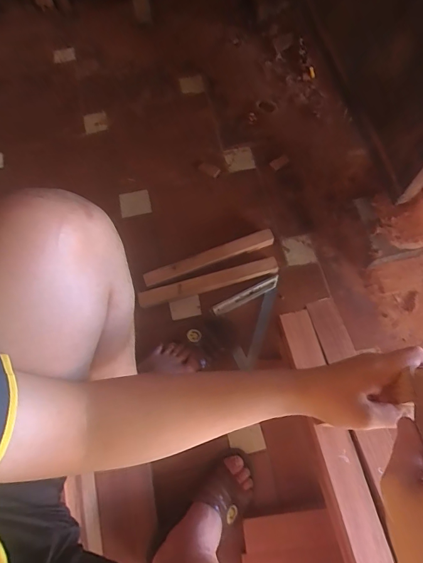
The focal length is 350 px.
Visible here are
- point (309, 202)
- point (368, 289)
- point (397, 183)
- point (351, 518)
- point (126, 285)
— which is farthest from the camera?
point (309, 202)

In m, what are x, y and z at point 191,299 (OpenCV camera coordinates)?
(-0.048, 0.042, 0.826)

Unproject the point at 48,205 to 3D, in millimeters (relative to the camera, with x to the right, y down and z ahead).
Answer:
(-155, -72, 334)

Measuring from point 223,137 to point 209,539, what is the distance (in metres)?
0.942

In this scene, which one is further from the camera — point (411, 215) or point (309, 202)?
point (309, 202)

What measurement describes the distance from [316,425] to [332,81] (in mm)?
959

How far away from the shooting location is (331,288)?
2.679 ft

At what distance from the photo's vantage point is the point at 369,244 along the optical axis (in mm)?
793

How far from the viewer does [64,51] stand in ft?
3.987

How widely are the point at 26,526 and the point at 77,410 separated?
0.594 ft

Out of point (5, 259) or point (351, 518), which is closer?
point (5, 259)

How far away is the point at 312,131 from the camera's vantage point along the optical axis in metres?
0.935

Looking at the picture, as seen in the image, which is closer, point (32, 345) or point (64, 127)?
point (32, 345)

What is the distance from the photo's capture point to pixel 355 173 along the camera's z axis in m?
0.919

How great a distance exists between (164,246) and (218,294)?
0.198 meters

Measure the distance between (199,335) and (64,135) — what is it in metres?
0.767

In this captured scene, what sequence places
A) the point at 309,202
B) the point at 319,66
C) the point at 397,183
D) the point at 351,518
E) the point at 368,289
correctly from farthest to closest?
the point at 319,66, the point at 309,202, the point at 368,289, the point at 397,183, the point at 351,518

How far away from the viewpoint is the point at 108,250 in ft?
1.278

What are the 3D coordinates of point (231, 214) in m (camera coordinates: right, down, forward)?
(0.051, -0.172, 0.906)

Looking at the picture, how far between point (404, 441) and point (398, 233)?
0.632 meters

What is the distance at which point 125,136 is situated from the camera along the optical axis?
100.5 cm

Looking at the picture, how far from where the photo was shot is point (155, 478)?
717 mm

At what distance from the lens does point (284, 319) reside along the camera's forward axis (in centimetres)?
66.1
